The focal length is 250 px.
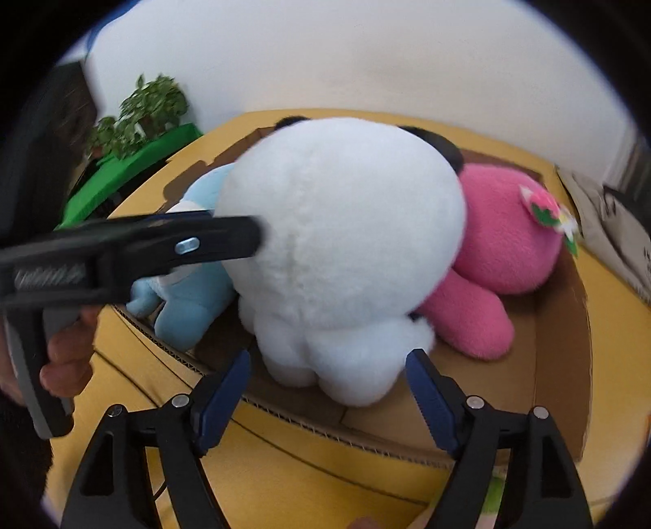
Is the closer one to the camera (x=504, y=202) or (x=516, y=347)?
(x=504, y=202)

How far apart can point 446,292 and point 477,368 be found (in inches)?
3.00

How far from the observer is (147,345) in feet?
0.750

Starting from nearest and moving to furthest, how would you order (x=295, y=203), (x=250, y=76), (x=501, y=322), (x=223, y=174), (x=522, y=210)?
(x=295, y=203) < (x=522, y=210) < (x=501, y=322) < (x=223, y=174) < (x=250, y=76)

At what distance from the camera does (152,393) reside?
0.194 metres

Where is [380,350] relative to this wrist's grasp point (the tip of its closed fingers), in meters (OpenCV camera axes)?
(0.029, 0.002, 0.005)

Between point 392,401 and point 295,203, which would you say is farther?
point 392,401

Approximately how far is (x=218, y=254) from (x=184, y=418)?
63 millimetres

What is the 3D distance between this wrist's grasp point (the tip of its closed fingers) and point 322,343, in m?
0.006

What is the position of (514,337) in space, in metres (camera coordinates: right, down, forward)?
(0.183, 0.056, 0.190)

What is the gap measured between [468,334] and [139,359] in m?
0.335

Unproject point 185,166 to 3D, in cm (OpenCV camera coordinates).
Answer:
(-35.8, -29.0, 51.4)

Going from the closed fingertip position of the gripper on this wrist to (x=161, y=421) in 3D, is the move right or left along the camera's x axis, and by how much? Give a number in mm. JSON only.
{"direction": "left", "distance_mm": 57}

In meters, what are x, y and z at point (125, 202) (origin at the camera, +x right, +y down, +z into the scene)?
(-0.517, -0.202, 0.463)

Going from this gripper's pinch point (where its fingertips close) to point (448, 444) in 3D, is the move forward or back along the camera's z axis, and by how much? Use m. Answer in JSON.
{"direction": "back", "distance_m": 0.064}

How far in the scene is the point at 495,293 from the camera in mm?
188

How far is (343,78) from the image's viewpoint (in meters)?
0.576

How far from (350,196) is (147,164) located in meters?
1.144

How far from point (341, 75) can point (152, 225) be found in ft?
2.600

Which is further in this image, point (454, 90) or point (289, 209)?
point (454, 90)

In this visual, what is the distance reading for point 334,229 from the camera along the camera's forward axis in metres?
0.110

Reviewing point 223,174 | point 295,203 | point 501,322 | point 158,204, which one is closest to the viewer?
point 295,203

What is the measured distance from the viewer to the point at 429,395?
0.088 metres

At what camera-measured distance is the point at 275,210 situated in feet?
0.361

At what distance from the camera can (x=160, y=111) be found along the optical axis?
70.2 centimetres

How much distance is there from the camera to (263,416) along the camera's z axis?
18.3cm

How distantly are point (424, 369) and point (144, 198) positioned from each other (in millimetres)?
632
